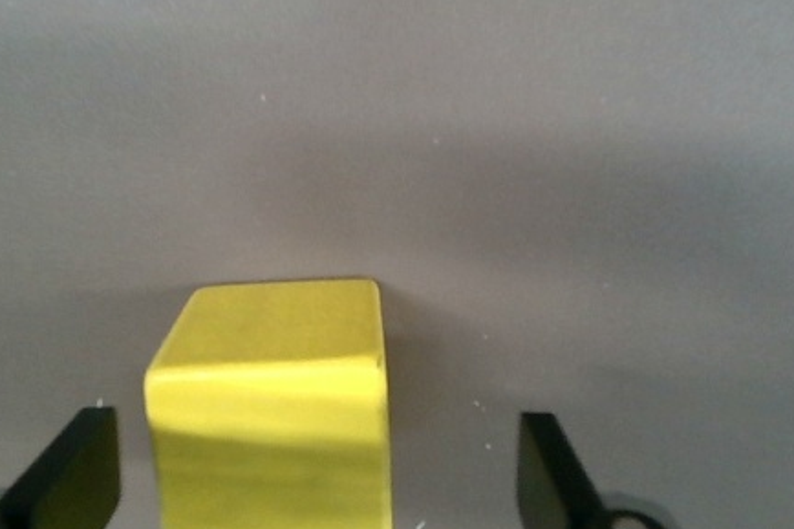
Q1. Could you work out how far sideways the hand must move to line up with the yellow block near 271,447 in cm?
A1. left: 1.0 centimeters

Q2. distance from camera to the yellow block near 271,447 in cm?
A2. 14.7 centimeters

